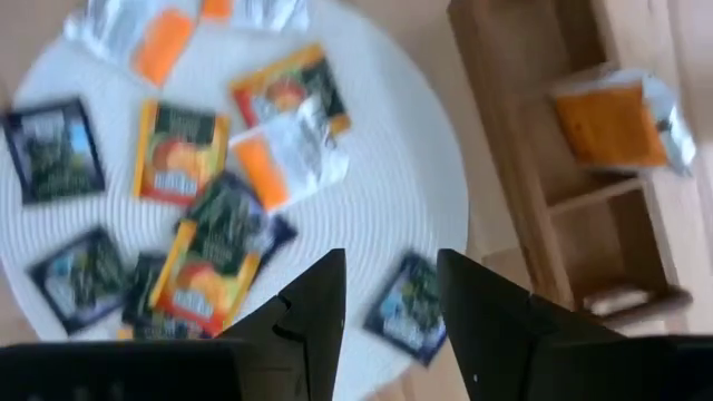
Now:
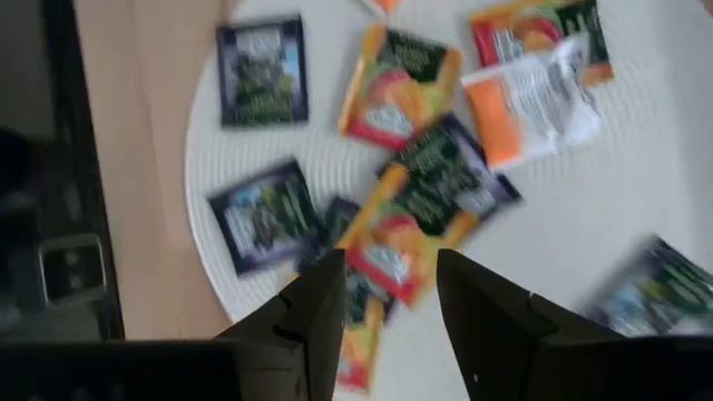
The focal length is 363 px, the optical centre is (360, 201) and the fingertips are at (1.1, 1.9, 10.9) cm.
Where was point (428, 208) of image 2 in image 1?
[220, 254]
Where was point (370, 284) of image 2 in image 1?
[186, 324]
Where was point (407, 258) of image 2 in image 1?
[210, 299]
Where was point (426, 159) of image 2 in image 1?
[213, 212]
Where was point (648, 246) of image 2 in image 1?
[404, 257]
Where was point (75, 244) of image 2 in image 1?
out of view
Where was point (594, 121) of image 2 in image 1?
[342, 162]
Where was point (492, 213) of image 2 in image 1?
[275, 249]
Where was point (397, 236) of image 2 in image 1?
[198, 281]
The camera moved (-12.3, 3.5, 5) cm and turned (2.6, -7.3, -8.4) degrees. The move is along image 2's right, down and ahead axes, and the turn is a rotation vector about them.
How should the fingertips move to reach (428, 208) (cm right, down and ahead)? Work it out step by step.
Same point in image 1: (220, 254)
Lens distortion: small
With the camera's turn undone = (220, 254) rotated by (-2.6, 7.3, 8.4) degrees = (263, 251)
Parallax in x = 263 − 428 = -165 px
Pixels from centre = 263 − 360 = -97 px
Depth = (focal length × move right − pixels from centre × move ahead) / parallax = (363 × (-12.3) − (-97) × 5) / (-165) = (-4464.9 − (-485)) / (-165) = -3979.9 / (-165) = 24.1 cm
Right of the camera = (x − centre x) × depth / focal length = (428 − 360) × 24.1 / 363 = 4.5 cm
Down from the camera = (y − centre y) × depth / focal length = (208 − 201) × 24.1 / 363 = 0.5 cm
From the fingertips = (right, down, depth) − fingertips = (4.5, 0.5, 24.1) − (1.1, 1.9, 10.9) = (3.4, -1.4, 13.2) cm
Would closing now pinch that exact spot? no
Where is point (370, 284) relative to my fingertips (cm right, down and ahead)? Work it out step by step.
Same point in image 1: (186, 324)
Lens distortion: small
With the camera's turn undone = (186, 324) rotated by (-2.6, 7.3, 8.4) degrees = (221, 313)
Parallax in x = 221 − 370 = -149 px
Pixels from centre = 221 − 360 = -139 px
Depth = (focal length × move right − pixels from centre × move ahead) / parallax = (363 × (-12.3) − (-139) × 5) / (-149) = (-4464.9 − (-695)) / (-149) = -3769.9 / (-149) = 25.3 cm
Right of the camera = (x − centre x) × depth / focal length = (370 − 360) × 25.3 / 363 = 0.7 cm
Down from the camera = (y − centre y) × depth / focal length = (284 − 201) × 25.3 / 363 = 5.8 cm
From the fingertips = (right, down, depth) − fingertips = (0.7, 5.8, 25.3) − (1.1, 1.9, 10.9) = (-0.4, 3.9, 14.4) cm
Would closing now pinch that exact spot? no
